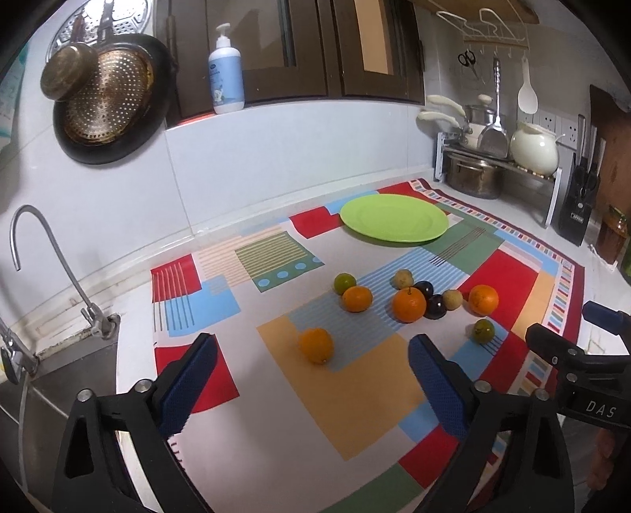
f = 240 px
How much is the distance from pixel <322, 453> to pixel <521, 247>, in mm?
~485 mm
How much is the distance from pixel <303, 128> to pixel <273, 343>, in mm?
~385 mm
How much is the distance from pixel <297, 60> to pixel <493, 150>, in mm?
~538 mm
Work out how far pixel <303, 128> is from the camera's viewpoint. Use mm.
~412 mm
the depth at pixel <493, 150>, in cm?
~45.9 cm
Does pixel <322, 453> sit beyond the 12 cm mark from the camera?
Yes
